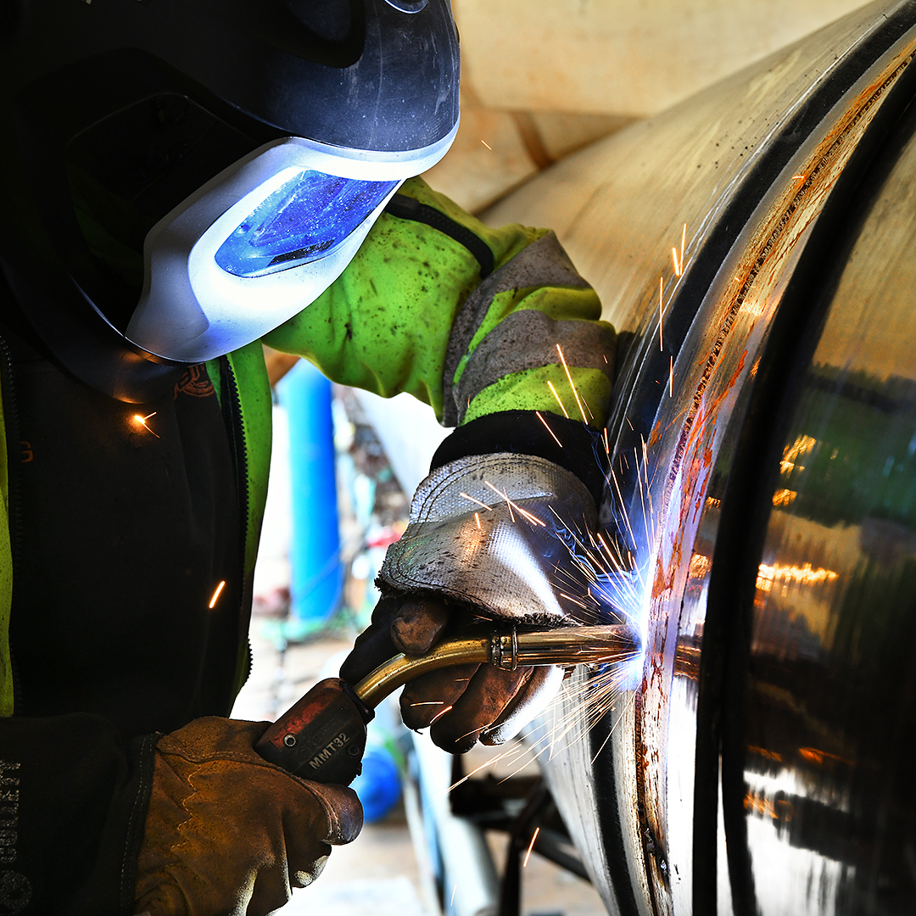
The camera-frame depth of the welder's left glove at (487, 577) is 69.0 centimeters.
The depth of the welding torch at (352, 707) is 67.8 centimeters.
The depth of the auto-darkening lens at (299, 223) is 74.0 centimeters.
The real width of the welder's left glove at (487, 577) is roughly 11.3 centimeters.
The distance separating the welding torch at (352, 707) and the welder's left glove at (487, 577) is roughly 9.3 centimeters.
